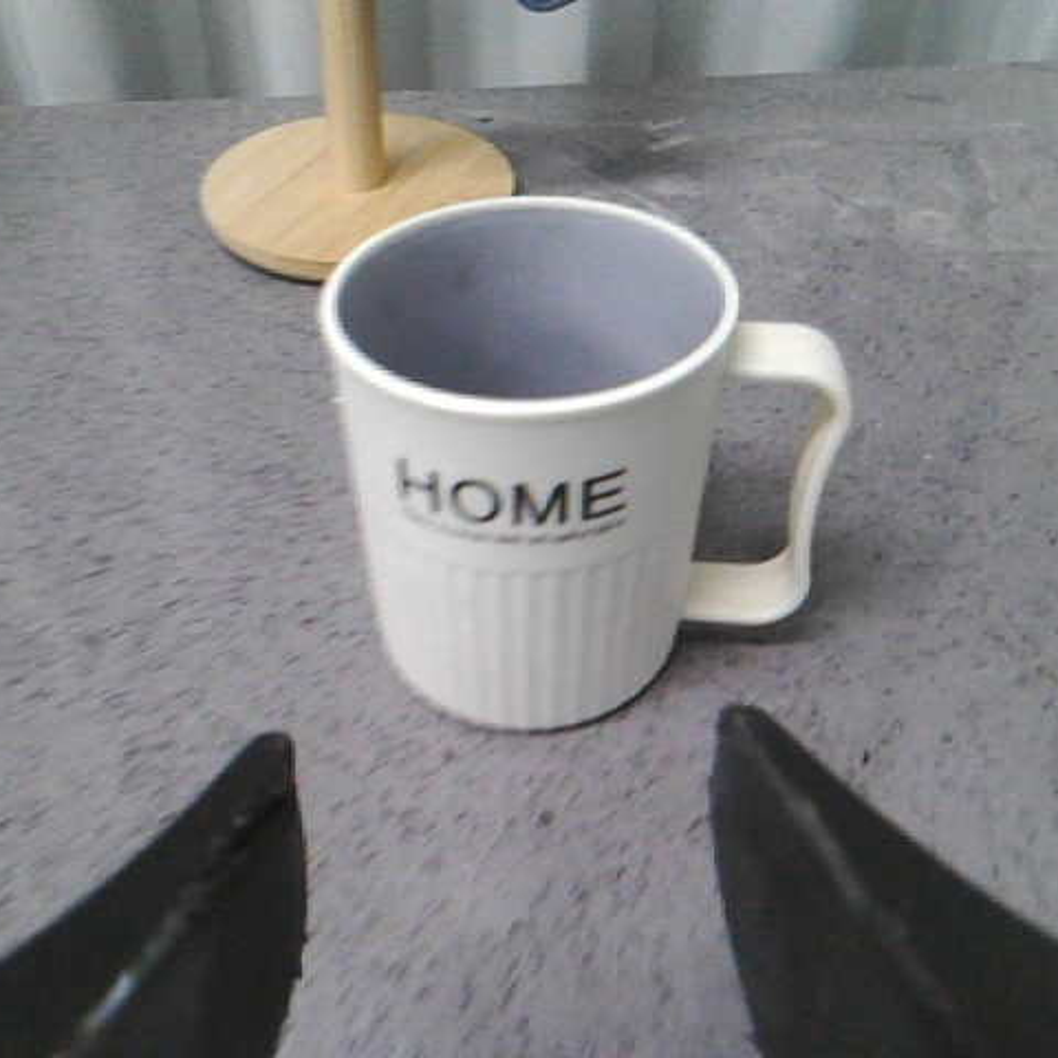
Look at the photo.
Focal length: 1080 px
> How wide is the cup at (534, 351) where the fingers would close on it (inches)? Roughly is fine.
My estimate is 4 inches.
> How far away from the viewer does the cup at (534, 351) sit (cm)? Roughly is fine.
The depth is 24 centimetres.
